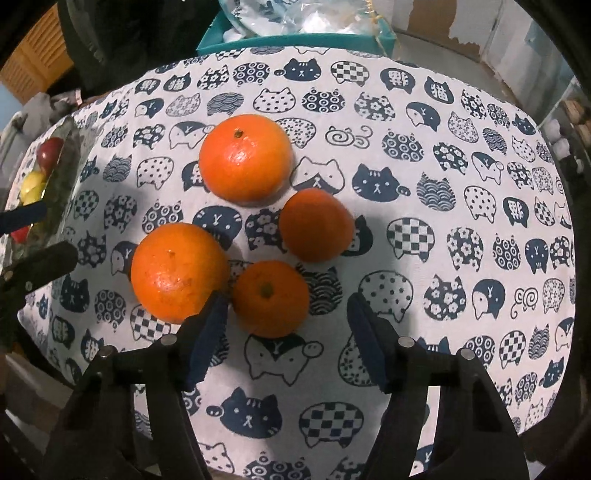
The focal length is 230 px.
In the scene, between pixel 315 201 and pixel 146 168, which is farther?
pixel 146 168

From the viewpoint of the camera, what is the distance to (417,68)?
17.0 cm

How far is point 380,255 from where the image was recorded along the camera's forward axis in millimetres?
150

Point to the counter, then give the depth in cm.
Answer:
(461, 121), 16.5 cm

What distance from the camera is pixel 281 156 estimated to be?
136 mm

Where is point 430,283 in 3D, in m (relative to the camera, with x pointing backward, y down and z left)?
(-0.138, 0.032, -0.104)

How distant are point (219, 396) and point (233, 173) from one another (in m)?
0.142

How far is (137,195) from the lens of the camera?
0.578 ft

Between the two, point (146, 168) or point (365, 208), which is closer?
point (365, 208)

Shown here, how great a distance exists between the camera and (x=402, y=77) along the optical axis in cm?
17.4

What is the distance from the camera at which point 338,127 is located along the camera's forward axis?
0.597 ft

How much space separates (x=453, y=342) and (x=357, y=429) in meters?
0.091

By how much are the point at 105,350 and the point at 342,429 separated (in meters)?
0.135

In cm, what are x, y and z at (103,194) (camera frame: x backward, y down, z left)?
(-17.2, -4.4, 18.4)

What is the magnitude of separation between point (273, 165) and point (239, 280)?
0.071 meters

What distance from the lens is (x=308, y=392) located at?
0.116m

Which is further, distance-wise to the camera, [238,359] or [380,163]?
[380,163]

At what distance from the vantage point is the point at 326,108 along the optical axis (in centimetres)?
18.7
